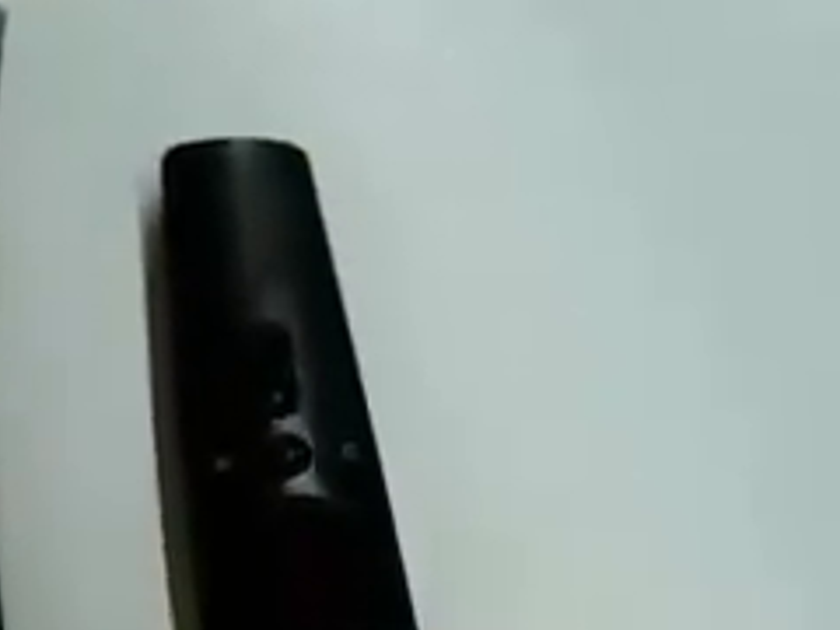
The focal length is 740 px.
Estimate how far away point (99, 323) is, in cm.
16.6
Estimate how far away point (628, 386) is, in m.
0.157
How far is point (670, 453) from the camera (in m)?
0.148
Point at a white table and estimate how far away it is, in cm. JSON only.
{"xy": [698, 110], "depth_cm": 21.2}
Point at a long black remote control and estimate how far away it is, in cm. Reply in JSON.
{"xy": [278, 425], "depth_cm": 12.7}
